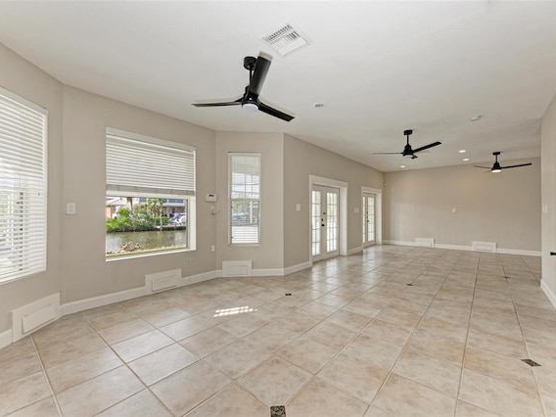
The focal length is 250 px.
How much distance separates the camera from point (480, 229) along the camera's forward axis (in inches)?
315

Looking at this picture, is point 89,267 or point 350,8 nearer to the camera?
point 350,8

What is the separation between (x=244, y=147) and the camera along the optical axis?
17.0 ft

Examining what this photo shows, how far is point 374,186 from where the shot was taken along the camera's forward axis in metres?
9.20

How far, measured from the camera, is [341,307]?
3454 mm

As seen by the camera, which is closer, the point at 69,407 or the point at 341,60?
the point at 69,407

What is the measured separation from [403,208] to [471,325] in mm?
7249

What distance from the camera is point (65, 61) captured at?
2857 millimetres

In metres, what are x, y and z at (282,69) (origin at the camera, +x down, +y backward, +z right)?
(-1.58, -2.87, 0.05)

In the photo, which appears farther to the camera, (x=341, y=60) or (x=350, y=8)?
(x=341, y=60)

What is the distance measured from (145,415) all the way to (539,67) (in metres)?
4.91

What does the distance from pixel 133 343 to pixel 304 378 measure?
70.0 inches

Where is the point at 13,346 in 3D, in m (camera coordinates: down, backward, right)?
(1.36, -2.60, -2.62)

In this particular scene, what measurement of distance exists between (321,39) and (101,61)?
7.79 ft

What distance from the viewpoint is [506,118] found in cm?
430

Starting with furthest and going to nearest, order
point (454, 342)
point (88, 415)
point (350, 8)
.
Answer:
point (454, 342)
point (350, 8)
point (88, 415)

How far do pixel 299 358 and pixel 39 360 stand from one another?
232 centimetres

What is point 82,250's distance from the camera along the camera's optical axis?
3.52 meters

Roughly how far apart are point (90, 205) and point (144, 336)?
201cm

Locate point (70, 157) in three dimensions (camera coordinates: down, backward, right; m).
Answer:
(-0.68, -3.43, -2.72)

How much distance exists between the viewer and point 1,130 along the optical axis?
263cm

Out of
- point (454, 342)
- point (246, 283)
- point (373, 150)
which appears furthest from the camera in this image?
point (373, 150)

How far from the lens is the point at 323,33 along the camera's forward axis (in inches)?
90.3
